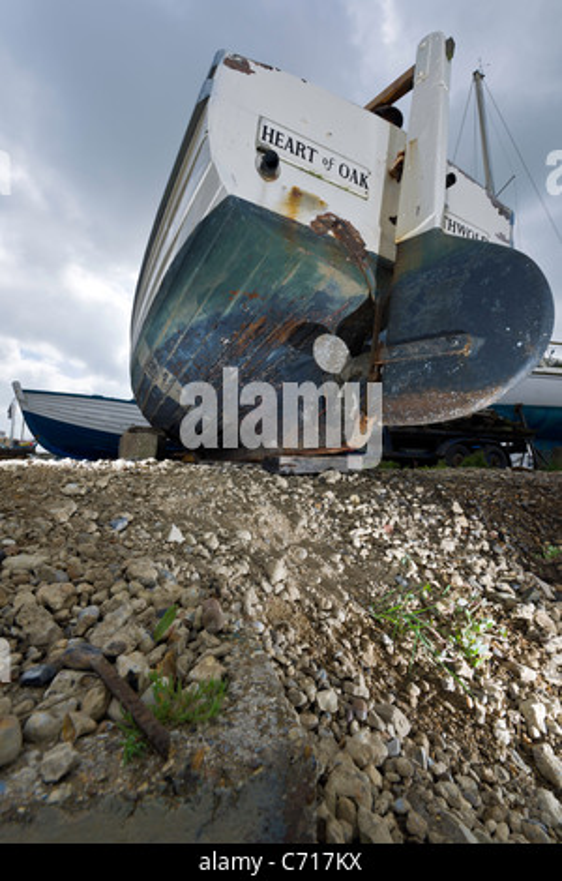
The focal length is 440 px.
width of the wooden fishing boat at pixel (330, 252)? 8.5 feet.
